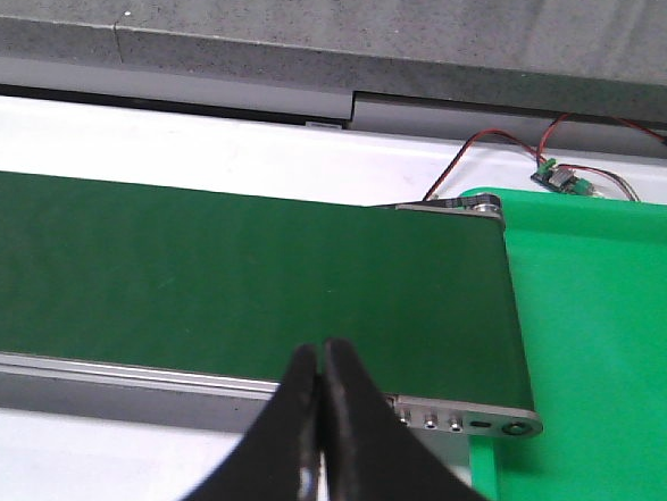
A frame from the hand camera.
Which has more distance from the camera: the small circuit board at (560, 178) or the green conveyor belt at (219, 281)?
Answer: the small circuit board
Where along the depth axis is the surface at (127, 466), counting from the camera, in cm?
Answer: 33.9 cm
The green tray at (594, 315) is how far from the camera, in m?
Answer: 0.437 m
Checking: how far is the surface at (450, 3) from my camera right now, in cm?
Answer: 58.2 cm
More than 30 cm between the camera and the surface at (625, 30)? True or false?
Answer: true
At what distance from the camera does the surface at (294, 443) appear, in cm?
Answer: 7.7 cm
